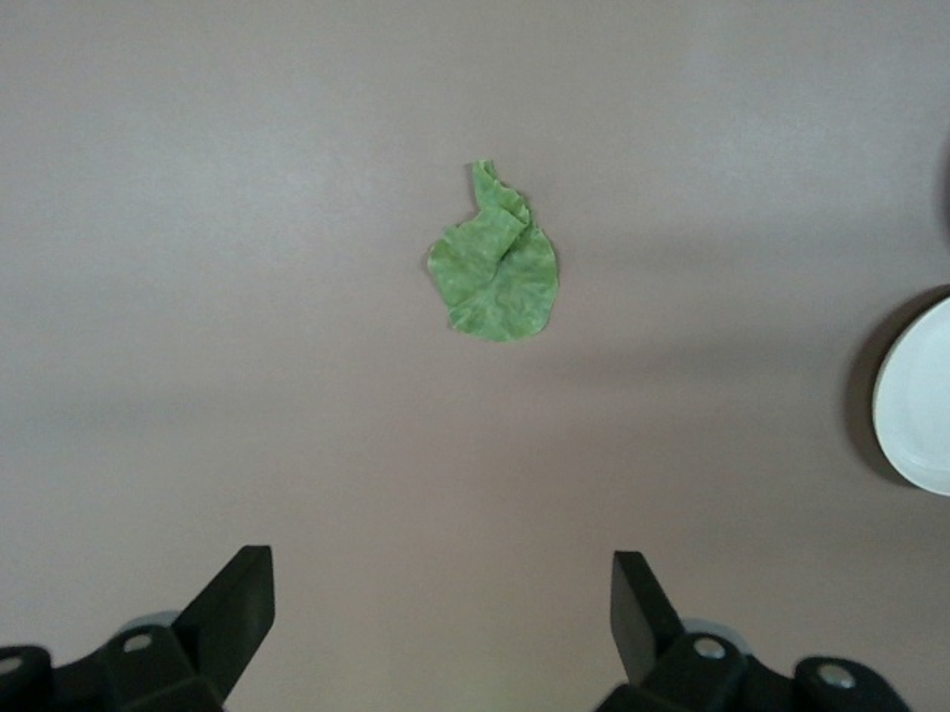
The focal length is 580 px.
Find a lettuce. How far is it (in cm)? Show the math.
Location: (496, 279)
Edge pixels: (433, 278), (544, 232)
Size in pixels = sqrt((544 - 433)^2 + (278 - 232)^2) = 120 px
True size: about 10.1 cm
Depth = focal length * true size / size in pixels = 580 * 10.1 / 120 = 48.8 cm
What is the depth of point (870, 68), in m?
0.458
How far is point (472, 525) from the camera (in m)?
0.556
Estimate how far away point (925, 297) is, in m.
0.504
